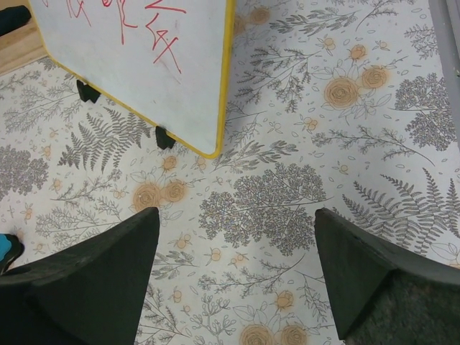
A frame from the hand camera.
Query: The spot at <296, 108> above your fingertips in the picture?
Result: Yes
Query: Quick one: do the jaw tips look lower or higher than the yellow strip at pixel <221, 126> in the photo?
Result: Lower
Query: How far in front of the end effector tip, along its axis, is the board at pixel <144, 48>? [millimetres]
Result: 226 millimetres
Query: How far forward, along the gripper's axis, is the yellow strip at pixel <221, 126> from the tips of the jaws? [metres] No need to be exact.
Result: 0.16 metres
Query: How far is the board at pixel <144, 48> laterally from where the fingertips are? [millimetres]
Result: Left by 97 millimetres
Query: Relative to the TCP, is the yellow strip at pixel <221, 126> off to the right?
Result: No
